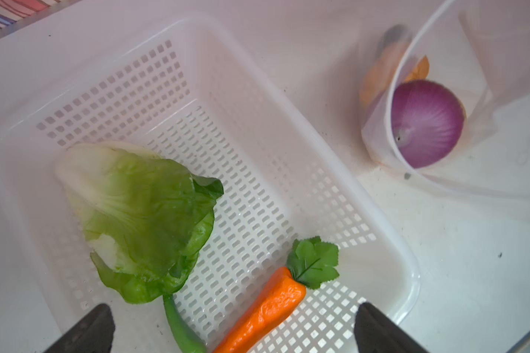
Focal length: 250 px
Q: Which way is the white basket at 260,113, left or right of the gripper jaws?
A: right
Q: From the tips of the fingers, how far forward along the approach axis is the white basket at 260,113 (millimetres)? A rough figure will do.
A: 216
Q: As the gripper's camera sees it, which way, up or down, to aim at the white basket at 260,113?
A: up
